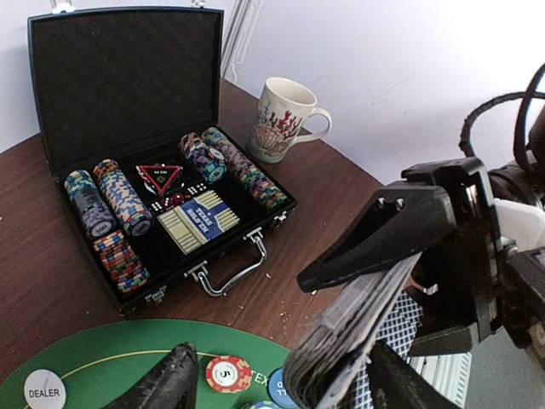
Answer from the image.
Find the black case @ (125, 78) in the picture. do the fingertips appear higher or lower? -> lower
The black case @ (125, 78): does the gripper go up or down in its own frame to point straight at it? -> up
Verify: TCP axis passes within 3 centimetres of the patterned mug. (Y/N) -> N
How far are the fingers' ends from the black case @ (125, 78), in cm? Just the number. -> 39.3
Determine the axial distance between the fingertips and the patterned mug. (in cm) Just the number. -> 39.3
